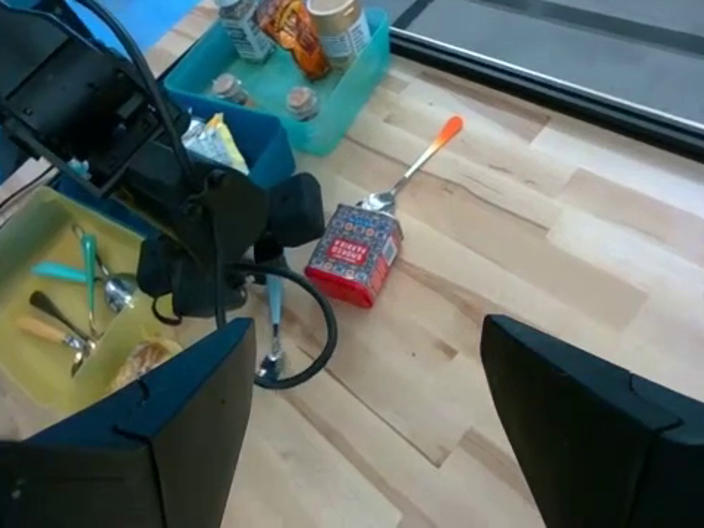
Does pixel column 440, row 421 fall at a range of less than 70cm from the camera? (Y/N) Y
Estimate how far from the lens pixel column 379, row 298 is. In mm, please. around 464mm
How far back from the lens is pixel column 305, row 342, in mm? around 462mm
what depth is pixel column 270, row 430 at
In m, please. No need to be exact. around 0.43m
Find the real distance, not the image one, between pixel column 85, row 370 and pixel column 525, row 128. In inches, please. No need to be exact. around 20in
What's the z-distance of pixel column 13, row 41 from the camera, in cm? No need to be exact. around 27cm
